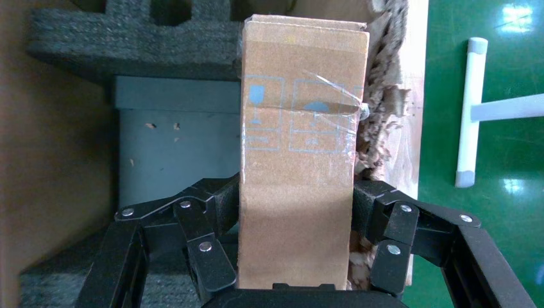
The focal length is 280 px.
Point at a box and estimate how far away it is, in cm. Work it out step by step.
Pixel: (299, 147)
Opposite edges: (241, 151), (354, 154)
Size in pixels = sqrt((354 - 241)^2 + (154 - 151)^2) = 113 px
Physical size: about 5.1 cm
Depth = focal length * physical size / size in pixels = 280 * 5.1 / 113 = 12.6 cm
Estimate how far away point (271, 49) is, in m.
0.115
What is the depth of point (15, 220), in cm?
26.7
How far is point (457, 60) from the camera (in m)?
0.354
